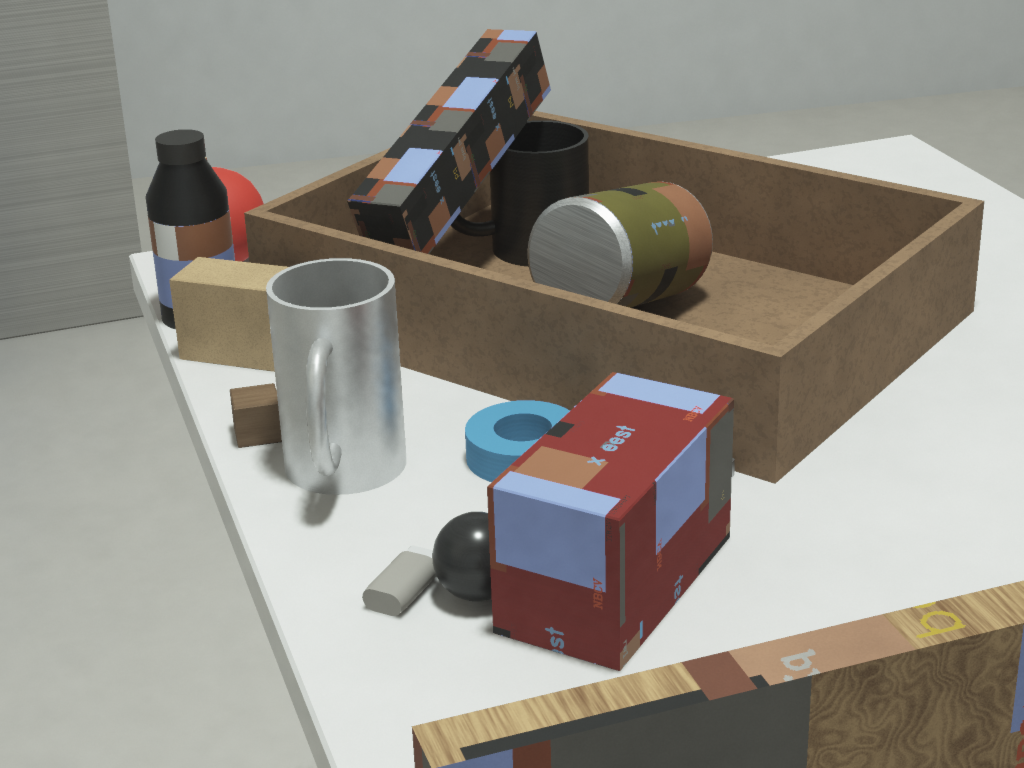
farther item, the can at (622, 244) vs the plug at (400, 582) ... The can.
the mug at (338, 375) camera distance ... 90.1 cm.
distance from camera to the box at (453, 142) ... 109.9 cm.
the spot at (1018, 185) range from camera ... 318.4 cm.
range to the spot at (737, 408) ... 92.5 cm.
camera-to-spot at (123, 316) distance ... 277.3 cm.
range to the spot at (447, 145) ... 109.3 cm.
